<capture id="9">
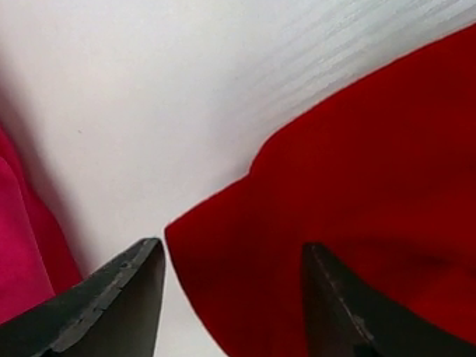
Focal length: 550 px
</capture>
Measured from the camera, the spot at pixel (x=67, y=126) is 20.4 centimeters away.
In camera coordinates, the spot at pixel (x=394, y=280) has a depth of 15.6 centimeters.
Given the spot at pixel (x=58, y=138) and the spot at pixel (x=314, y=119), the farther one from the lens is the spot at pixel (x=58, y=138).
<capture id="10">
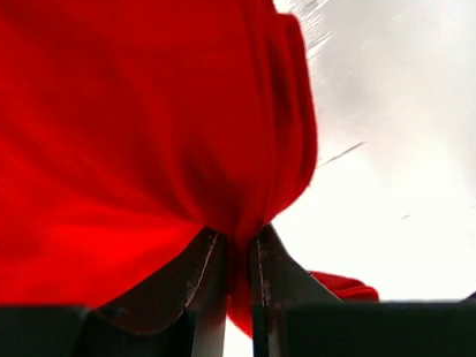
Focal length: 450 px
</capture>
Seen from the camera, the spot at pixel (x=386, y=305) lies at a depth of 3.5 centimeters.
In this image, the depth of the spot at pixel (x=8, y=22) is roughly 12.1 centimeters.
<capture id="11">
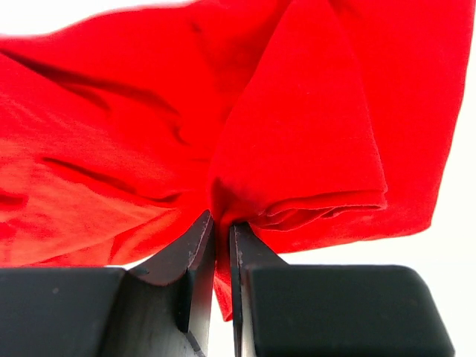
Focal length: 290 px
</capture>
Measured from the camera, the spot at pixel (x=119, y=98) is 19.0 centimeters away.
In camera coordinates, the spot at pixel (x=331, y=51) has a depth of 16.1 centimeters.
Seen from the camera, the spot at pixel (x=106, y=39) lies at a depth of 17.1 centimeters.
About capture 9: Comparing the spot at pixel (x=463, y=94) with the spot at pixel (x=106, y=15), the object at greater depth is the spot at pixel (x=106, y=15).
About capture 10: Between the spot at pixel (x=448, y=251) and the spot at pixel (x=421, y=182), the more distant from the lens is the spot at pixel (x=448, y=251).
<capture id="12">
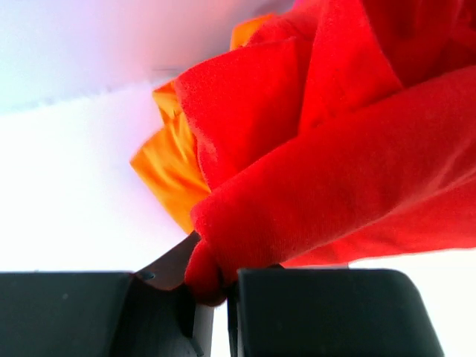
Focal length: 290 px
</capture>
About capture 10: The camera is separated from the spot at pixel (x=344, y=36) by 18.3 centimeters.
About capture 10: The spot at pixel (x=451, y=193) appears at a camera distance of 26.9 centimeters.
